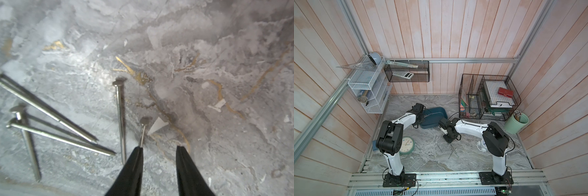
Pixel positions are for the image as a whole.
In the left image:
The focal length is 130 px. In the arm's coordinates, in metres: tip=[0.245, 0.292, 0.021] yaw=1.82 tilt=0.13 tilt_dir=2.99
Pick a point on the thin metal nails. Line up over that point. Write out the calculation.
Thin metal nails: at (43, 109)
Spot straight below the gripper: (163, 142)
Error right in the image: about -0.083 m
Error up in the image: about 0.032 m
Image right, in the arm's axes = (cos(yaw), sin(yaw)) = (cos(1.82), sin(1.82)) = (-0.247, 0.969)
Image up, in the arm's axes = (-sin(yaw), cos(yaw)) = (-0.969, -0.247)
Move = error right * image right + error up * image up = -0.083 * (-0.247, 0.969) + 0.032 * (-0.969, -0.247) = (-0.011, -0.088) m
Target = tip + move = (0.245, 0.292) + (-0.011, -0.088) = (0.234, 0.204) m
Length of the move = sqrt((-0.011)^2 + (-0.088)^2) = 0.089 m
Lined up before the move (within 0.02 m)? 0.089 >= 0.02, so no
